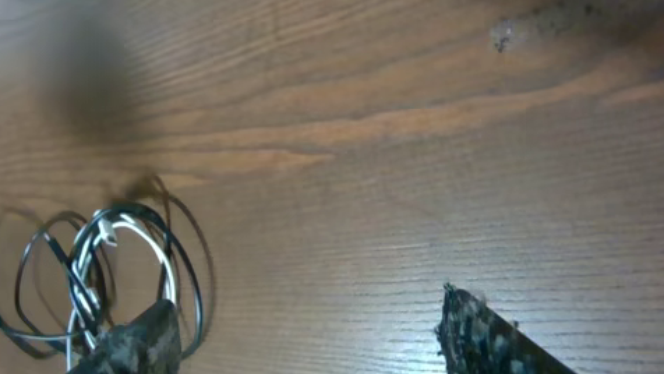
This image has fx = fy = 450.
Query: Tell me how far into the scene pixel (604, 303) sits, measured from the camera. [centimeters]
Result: 21.5 cm
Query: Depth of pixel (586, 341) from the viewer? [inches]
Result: 8.6 in
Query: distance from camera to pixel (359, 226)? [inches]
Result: 10.7 in
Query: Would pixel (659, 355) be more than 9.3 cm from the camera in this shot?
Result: yep
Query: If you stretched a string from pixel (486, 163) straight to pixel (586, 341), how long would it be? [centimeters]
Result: 9.4 cm
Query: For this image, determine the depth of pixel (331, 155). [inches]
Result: 11.0 in
